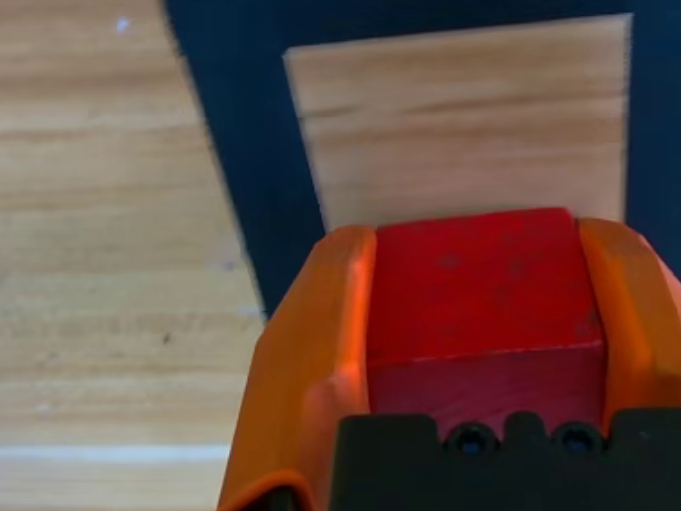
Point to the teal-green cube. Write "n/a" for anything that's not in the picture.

n/a

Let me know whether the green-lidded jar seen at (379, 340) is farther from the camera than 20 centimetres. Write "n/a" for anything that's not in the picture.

n/a

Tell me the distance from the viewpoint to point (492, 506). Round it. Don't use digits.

seven centimetres

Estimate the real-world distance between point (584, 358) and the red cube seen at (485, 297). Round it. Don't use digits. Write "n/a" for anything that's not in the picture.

two centimetres

